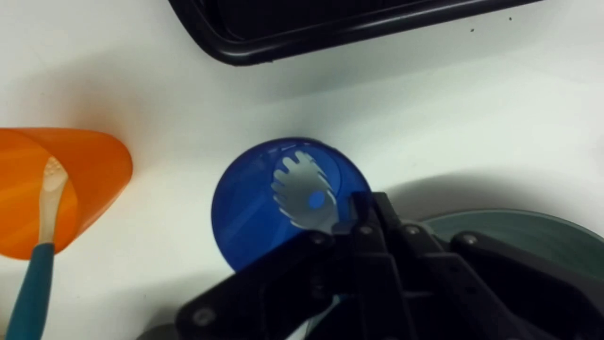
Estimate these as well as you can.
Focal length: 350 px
1. Depth to the white tabletop near [170, 203], please.
27.3 centimetres
2. Camera-to-pale grey toothed toy server near [299, 198] range?
19.0 centimetres
3. Find the real distance, not the image one, between the white tabletop near [170, 203] and the pale grey toothed toy server near [299, 198].
13.3 centimetres
4. Quick one: depth of the spot at [129, 128]?
25.9 centimetres
5. Can you tell how far the spot at [209, 191] is from the camera?
26.8 centimetres
